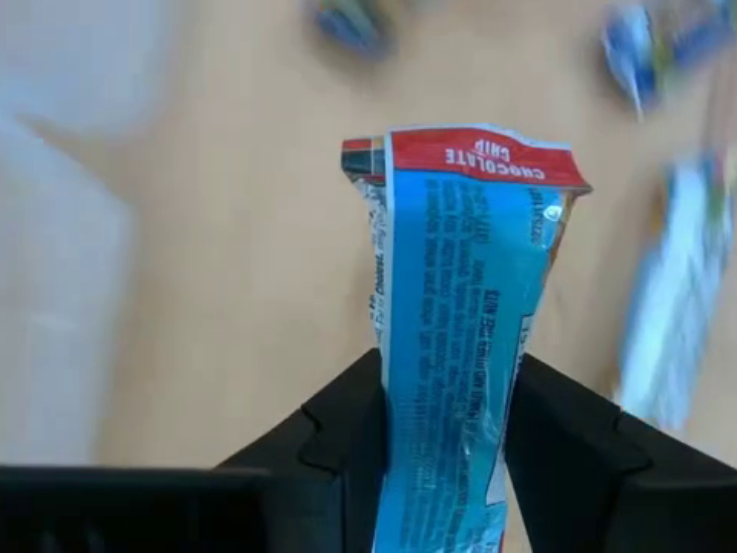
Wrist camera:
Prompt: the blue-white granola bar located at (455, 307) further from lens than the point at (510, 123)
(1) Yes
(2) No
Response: 2

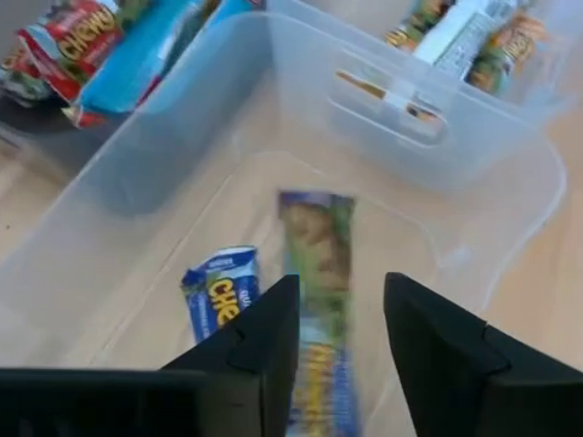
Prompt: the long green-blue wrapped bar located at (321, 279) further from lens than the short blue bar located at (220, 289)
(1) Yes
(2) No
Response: 1

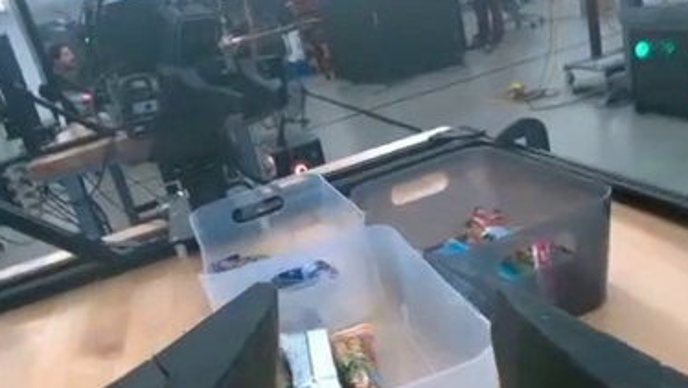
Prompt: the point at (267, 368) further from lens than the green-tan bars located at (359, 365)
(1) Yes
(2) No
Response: 2

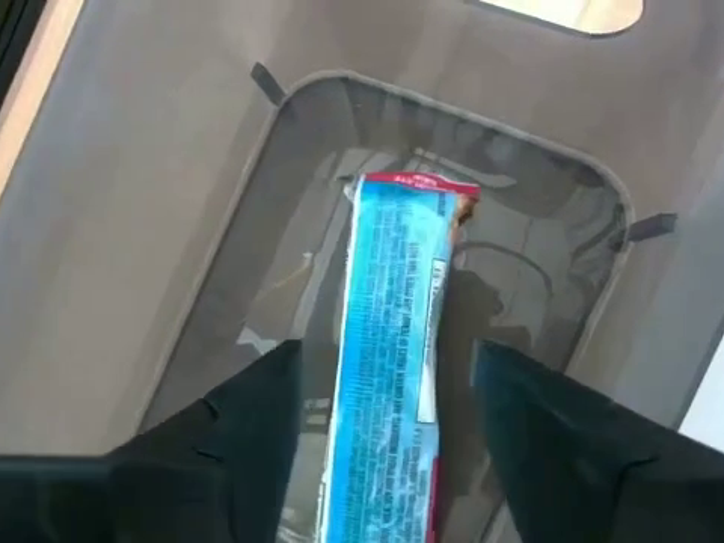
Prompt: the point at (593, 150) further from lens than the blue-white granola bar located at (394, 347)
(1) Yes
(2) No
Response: 1

